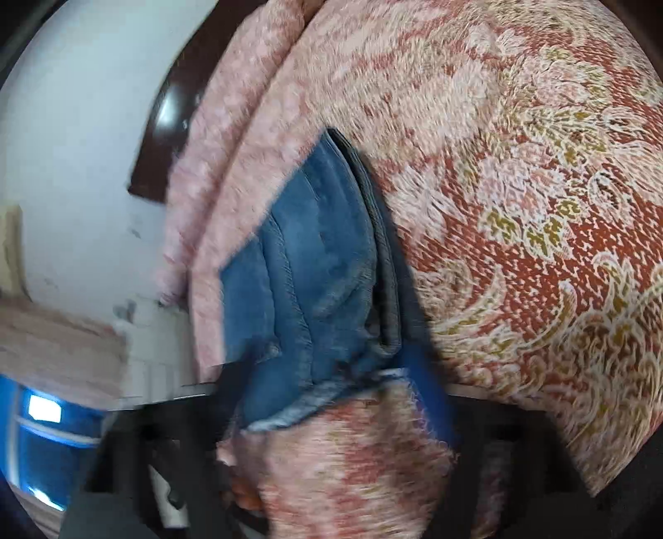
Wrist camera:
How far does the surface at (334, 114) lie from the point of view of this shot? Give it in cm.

24.9 centimetres.

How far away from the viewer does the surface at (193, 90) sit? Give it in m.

1.221 metres.

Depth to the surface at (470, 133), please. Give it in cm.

12.1 centimetres.

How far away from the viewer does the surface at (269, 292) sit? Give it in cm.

23.6 centimetres.

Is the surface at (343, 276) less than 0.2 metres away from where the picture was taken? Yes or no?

Yes.

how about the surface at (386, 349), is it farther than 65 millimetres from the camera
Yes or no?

Yes.

